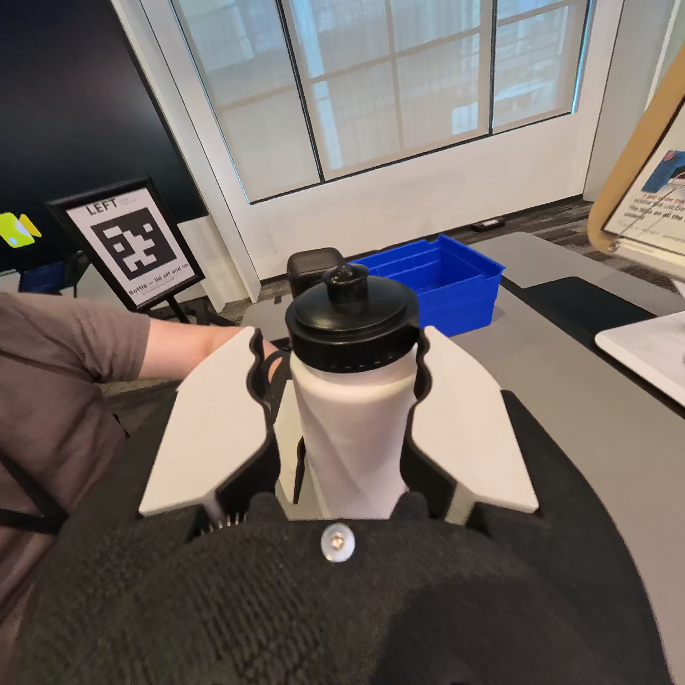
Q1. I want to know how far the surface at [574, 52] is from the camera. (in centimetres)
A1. ~231.7 cm

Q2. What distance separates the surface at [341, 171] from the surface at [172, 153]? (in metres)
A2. ~1.791 m

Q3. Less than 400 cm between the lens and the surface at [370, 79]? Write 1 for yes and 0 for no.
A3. 1

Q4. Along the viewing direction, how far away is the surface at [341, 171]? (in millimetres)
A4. ~2627 mm

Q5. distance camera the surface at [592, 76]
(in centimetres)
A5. ~235.2 cm

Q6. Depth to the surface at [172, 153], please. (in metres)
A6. ~1.174 m

